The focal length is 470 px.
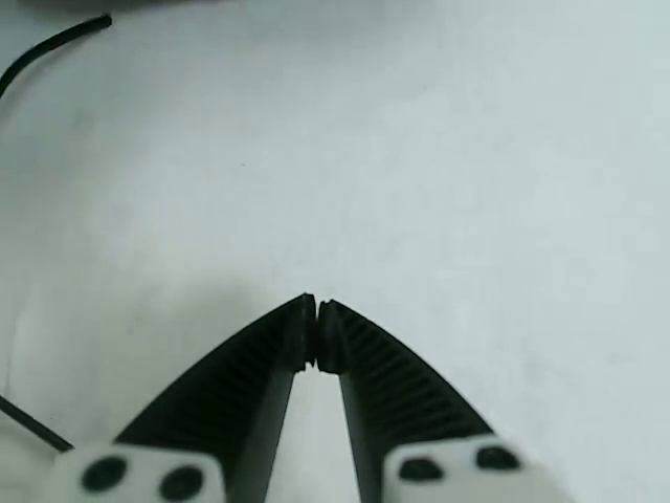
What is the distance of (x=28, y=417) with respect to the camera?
15.8 centimetres

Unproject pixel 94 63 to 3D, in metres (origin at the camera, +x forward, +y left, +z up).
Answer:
(0.211, 0.104, 0.081)

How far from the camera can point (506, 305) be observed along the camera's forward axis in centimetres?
17.7

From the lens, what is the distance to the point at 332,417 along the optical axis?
0.163m

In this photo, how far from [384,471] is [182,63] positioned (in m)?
0.192

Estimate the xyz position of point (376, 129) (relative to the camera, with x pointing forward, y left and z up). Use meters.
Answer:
(0.201, -0.020, 0.050)

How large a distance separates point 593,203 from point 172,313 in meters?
0.169

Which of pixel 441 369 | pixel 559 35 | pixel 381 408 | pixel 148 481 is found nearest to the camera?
pixel 148 481

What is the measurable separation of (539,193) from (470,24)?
8.7 centimetres

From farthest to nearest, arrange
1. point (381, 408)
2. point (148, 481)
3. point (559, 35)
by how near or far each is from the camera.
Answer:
point (559, 35), point (381, 408), point (148, 481)

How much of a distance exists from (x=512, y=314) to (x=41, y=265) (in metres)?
0.177

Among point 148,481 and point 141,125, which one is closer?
point 148,481

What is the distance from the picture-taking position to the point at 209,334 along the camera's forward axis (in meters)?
0.172

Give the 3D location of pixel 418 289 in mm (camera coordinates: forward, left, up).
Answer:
(178, -33, -16)

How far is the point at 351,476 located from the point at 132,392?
8.0 cm

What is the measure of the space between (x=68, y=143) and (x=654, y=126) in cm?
24.7

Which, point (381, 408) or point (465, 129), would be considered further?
point (465, 129)

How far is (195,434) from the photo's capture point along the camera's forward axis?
8.4 cm

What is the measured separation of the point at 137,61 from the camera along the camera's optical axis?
8.31 inches

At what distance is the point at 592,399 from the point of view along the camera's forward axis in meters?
0.166

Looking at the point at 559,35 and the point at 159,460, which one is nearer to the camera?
the point at 159,460

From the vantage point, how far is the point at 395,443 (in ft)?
0.273

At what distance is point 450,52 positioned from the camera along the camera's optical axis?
0.701ft
